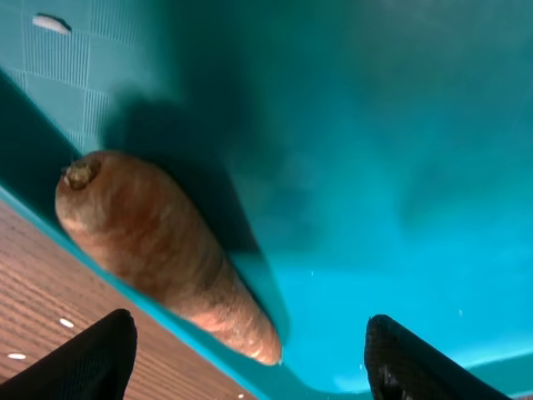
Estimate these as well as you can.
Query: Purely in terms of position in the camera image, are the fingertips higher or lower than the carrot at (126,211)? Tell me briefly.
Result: The fingertips are lower in the camera image.
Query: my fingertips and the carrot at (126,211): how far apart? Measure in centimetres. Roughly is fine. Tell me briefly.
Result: Around 4 cm, I'd say.
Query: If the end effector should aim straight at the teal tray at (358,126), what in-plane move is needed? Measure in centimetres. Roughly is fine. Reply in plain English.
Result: 3 cm to the right and 5 cm up, then it's aligned.
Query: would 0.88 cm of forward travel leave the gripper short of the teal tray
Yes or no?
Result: yes
